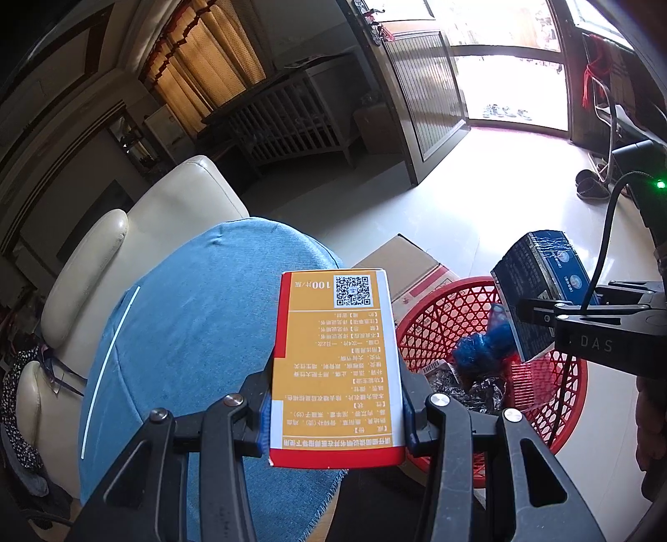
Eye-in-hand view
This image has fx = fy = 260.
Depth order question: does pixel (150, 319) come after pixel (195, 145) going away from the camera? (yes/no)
no
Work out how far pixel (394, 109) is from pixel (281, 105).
99.4 cm
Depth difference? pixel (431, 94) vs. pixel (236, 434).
107.0 cm
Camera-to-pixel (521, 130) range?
132.9 cm
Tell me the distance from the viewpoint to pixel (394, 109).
102.2 cm
